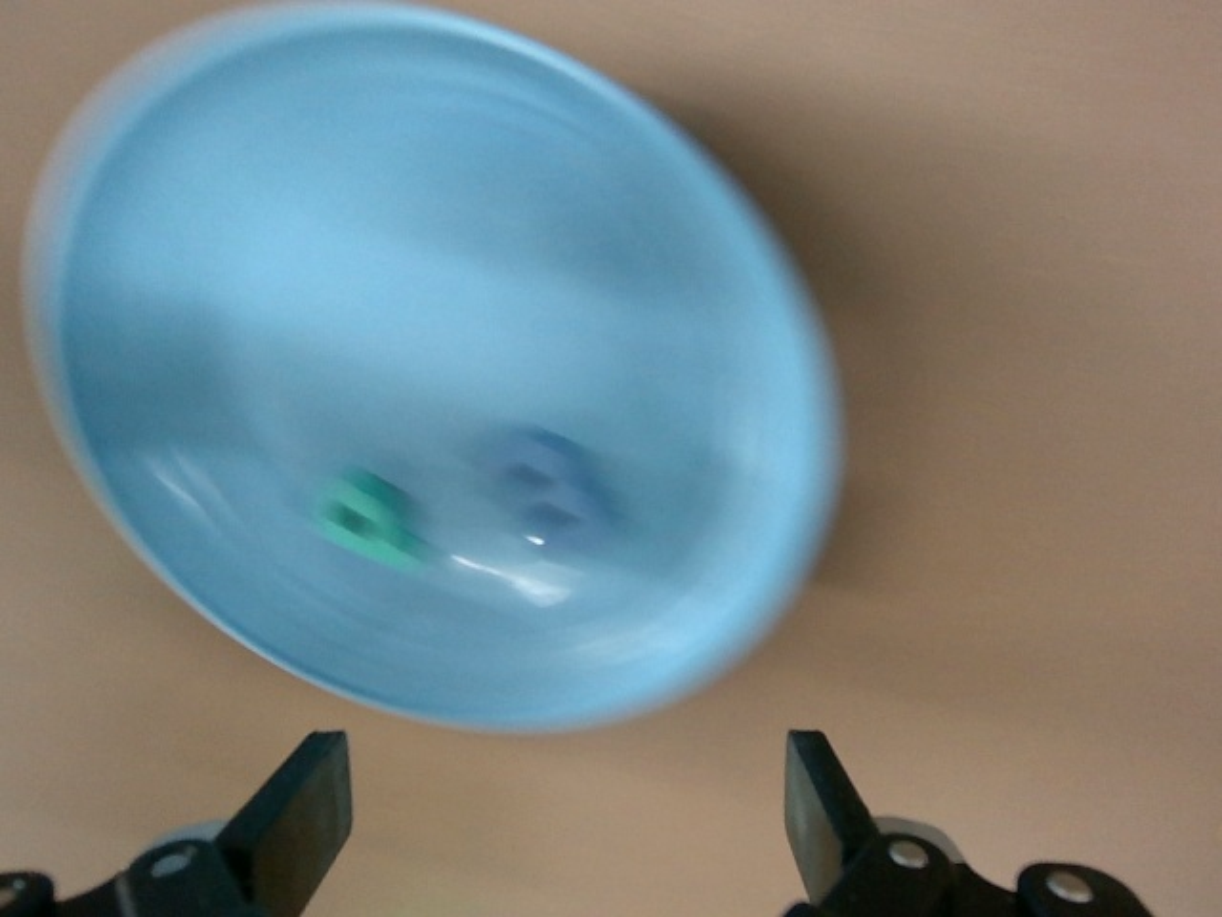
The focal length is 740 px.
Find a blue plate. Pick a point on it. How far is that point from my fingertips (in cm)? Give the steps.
Where the fingertips would meet: at (570, 746), depth ~ 16.4 cm
Blue plate: at (230, 247), depth ~ 18.7 cm
Ahead = object depth - fingertip depth = 18.7 - 16.4 = 2.3 cm
Right of the fingertips ~ -8.8 cm
Down from the fingertips ~ -11.8 cm
Total distance = sqrt(ahead**2 + right**2 + down**2) = sqrt(2.3**2 + (-8.8)**2 + (-11.8)**2) = 14.9 cm
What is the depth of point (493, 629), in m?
0.239
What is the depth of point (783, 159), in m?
0.172
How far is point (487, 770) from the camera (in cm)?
29.5
